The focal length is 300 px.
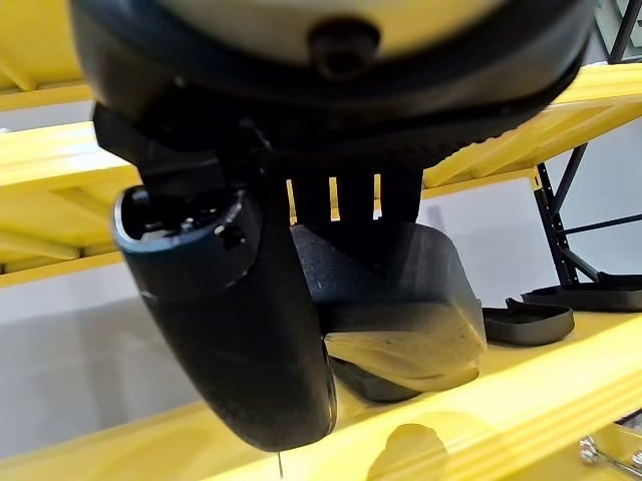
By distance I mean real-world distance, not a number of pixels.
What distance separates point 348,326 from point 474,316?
0.059 meters

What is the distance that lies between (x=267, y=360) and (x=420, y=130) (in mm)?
60

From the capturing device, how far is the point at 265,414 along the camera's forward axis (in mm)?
78

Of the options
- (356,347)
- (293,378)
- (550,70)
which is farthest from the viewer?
(356,347)

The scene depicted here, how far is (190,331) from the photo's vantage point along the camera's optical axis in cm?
6.5

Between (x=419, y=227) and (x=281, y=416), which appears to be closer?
(x=281, y=416)

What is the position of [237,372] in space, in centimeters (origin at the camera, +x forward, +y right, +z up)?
(7.1, -1.9, -2.9)

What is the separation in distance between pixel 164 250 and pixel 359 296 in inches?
2.20

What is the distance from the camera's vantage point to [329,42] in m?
0.046

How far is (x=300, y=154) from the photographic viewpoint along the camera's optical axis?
0.211ft

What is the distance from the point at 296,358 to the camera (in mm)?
74

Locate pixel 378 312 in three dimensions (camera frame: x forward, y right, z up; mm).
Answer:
(91, 18, -19)

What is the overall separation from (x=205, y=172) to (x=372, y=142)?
0.115 ft

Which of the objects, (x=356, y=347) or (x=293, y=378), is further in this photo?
(x=356, y=347)

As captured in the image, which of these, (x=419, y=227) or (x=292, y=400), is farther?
(x=419, y=227)

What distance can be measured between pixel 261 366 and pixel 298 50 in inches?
2.52

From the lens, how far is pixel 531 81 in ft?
0.171

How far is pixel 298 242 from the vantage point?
11.3 centimetres

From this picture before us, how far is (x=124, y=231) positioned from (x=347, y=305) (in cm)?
6.0

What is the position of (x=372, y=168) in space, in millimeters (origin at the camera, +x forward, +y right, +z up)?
(96, 17, 26)

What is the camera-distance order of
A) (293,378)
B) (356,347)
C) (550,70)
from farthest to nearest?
(356,347) → (293,378) → (550,70)

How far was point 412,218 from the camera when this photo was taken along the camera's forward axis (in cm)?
13.2

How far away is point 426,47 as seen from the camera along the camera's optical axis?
4.8 centimetres
